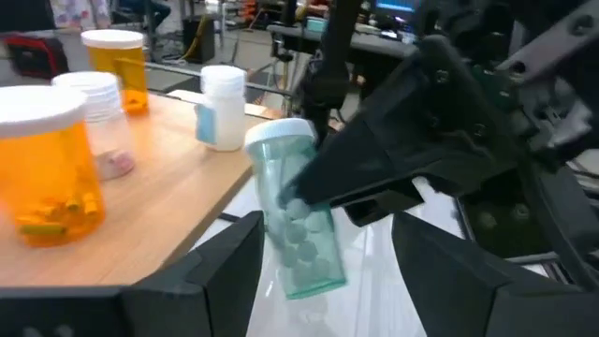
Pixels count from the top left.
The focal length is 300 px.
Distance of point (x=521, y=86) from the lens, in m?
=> Maybe 0.108 meters.
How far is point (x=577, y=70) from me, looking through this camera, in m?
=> Depth: 0.103 meters.
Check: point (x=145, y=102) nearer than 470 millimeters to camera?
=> Yes.
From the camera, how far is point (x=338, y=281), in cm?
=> Somewhere near 10.5 centimeters.
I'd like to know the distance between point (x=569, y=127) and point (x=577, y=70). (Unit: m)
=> ~0.020 meters
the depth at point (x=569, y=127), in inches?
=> Its depth is about 4.3 inches.
